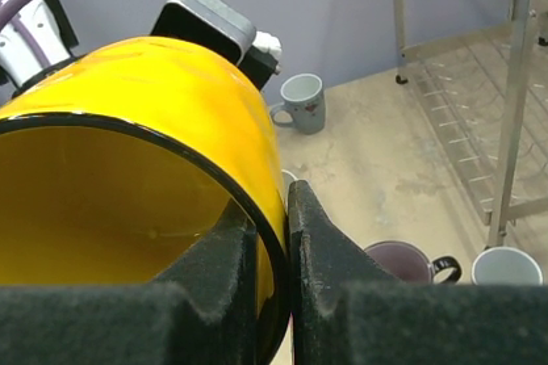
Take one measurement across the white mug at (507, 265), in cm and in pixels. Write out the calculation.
Physical size: about 6.5 cm
Edge pixels: (472, 265), (538, 265)
Size in the image = 538 - 472 = 66 px
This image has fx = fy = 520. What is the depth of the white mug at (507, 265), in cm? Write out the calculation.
Depth = focal length * physical size / size in the image = 520 * 6.5 / 66 = 51.2 cm
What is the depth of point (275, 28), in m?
0.92
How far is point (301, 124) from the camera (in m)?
0.87
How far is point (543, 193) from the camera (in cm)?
69.3
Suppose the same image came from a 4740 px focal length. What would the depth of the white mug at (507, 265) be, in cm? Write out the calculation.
Depth = focal length * physical size / size in the image = 4740 * 6.5 / 66 = 466.8 cm
